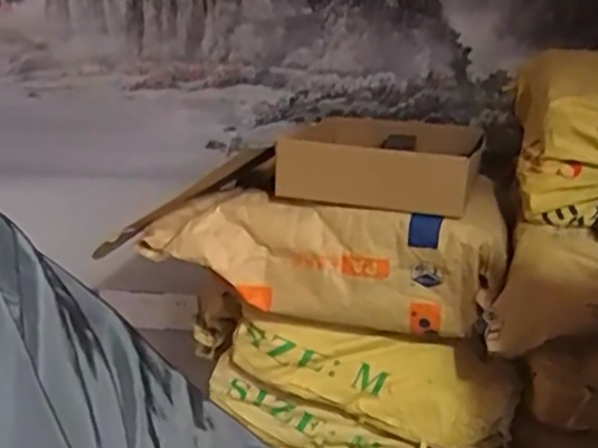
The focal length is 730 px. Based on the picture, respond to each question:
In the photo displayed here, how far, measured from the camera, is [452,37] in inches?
56.67

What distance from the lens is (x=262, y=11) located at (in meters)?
1.547

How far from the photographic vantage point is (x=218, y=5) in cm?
156.8

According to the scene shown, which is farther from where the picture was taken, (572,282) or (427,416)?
(427,416)

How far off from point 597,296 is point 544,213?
15.5 cm

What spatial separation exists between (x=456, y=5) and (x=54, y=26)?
35.59 inches

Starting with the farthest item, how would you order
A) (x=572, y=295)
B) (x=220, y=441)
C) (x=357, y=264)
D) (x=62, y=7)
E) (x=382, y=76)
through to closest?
(x=62, y=7) → (x=382, y=76) → (x=357, y=264) → (x=572, y=295) → (x=220, y=441)

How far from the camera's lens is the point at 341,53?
1.518 meters

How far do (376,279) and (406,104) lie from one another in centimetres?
61.1

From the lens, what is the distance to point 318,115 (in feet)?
5.175

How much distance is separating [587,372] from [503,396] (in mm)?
134

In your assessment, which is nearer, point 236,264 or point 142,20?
point 236,264

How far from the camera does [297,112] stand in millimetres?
1594

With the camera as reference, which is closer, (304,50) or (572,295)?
(572,295)

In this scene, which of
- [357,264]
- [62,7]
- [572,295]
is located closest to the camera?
[572,295]

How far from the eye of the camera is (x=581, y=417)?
0.997 meters

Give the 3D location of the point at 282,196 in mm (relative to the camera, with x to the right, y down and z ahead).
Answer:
(-24, -41, 1089)

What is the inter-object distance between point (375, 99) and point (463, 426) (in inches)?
29.24

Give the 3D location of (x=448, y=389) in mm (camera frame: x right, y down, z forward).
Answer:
(221, 244, 1063)

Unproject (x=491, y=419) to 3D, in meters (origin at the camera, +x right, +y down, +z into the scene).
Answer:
(0.278, 0.283, 1.037)

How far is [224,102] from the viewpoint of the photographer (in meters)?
1.659

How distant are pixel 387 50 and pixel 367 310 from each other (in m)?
0.675

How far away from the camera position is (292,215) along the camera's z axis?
1084mm
